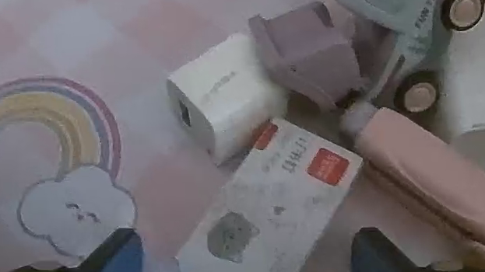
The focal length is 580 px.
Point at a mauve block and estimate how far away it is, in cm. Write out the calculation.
Location: (314, 57)
Edges: (267, 71), (352, 44)
Size in the image = sqrt((352 - 267)**2 + (71 - 44)**2) = 89 px
Physical size ~ 2.6 cm
Depth = focal length * physical size / size in the image = 580 * 2.6 / 89 = 16.9 cm
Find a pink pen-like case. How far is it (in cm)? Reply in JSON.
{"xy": [451, 188], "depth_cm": 15.7}
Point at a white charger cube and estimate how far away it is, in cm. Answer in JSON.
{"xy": [211, 102], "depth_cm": 17.1}
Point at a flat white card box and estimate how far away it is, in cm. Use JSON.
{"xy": [269, 213], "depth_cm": 16.2}
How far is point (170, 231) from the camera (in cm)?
17.3
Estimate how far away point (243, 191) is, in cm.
16.6
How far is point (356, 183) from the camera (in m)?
0.180
